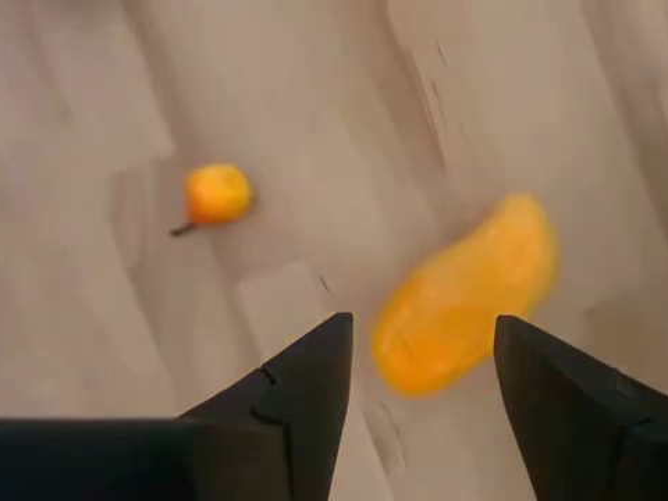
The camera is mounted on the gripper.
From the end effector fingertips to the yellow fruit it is 11.2 cm.
